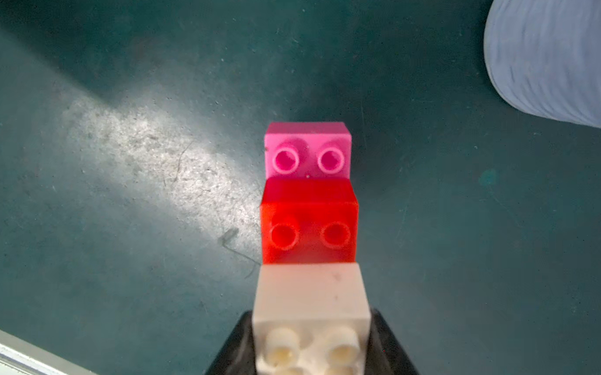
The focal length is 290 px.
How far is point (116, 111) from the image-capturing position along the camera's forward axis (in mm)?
197

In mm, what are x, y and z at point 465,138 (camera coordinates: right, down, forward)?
(120, -34, 212)

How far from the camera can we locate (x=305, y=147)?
0.11 metres

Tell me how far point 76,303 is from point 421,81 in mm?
317

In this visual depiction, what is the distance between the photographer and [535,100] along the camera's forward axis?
0.535 ft

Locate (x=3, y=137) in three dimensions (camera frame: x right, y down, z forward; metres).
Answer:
(-0.204, -0.033, 0.201)

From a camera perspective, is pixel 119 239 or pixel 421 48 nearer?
pixel 421 48

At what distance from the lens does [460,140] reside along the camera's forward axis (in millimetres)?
212

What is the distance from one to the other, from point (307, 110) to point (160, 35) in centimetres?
10.4

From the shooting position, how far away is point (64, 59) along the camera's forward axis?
183 mm

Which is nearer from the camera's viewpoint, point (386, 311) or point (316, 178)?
point (316, 178)

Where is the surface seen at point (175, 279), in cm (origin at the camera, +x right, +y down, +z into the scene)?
(-10.3, 6.9, 24.8)

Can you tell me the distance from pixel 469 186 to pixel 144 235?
0.25 metres

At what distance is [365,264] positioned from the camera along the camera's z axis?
0.817ft

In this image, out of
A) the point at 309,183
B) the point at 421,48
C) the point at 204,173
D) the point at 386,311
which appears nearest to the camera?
the point at 309,183

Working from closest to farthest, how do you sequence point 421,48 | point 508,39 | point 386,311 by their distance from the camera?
point 508,39 < point 421,48 < point 386,311

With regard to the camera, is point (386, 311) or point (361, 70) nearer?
point (361, 70)

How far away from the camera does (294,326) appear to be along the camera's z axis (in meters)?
0.08

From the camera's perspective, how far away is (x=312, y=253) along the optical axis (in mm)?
104

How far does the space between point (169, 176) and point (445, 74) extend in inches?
8.09

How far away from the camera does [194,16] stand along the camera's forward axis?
17.7 cm

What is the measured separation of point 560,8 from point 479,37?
6.1 centimetres

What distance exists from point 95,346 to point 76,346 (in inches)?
0.64
